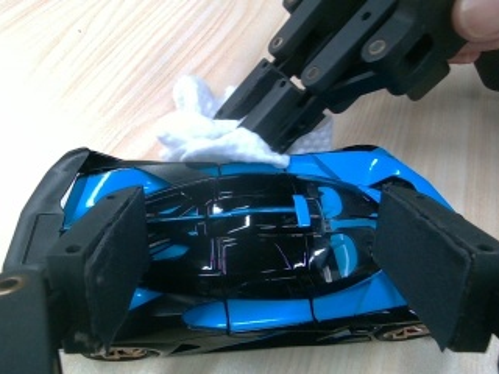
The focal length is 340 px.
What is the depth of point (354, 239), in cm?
10.3
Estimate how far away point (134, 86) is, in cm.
19.9
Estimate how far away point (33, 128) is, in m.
0.181
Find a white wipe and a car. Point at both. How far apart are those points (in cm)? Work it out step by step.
White wipe: pixel (198, 137), depth ≈ 11.9 cm
Car: pixel (264, 278), depth ≈ 10.0 cm
Gap across the image ≈ 4.9 cm
Depth gap = 11.9 - 10.0 = 1.9 cm
Total distance = √(gap across the image² + depth gap²) = √(4.9² + 1.9²) = 5.3 cm
